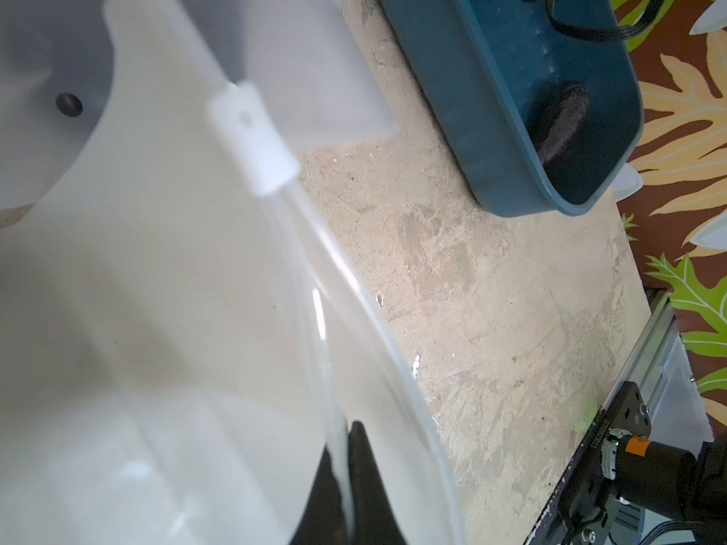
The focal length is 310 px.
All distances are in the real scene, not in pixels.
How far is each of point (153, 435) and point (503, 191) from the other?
0.284 meters

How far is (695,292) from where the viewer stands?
1.619 ft

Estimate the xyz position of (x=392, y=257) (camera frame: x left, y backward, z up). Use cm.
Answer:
(-2.1, -23.6, 1.1)

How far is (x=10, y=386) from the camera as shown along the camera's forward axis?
12.3 centimetres

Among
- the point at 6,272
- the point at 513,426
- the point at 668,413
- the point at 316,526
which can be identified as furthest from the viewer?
the point at 668,413

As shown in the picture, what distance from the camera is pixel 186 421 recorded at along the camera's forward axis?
0.155 m

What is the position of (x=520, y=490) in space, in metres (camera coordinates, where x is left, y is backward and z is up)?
(-0.142, -0.289, -0.186)

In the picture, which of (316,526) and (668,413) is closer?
(316,526)

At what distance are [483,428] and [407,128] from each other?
0.249 m

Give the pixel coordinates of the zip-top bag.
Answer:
(152, 330)

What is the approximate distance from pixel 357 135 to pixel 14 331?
0.215 meters

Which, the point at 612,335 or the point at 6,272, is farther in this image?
the point at 612,335

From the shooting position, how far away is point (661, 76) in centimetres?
42.4

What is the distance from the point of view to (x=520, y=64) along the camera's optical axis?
1.160 ft

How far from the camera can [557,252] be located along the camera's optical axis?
0.362 m

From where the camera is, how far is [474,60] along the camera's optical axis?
0.212 m

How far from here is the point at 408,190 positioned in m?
0.251

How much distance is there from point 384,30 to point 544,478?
41.4 centimetres
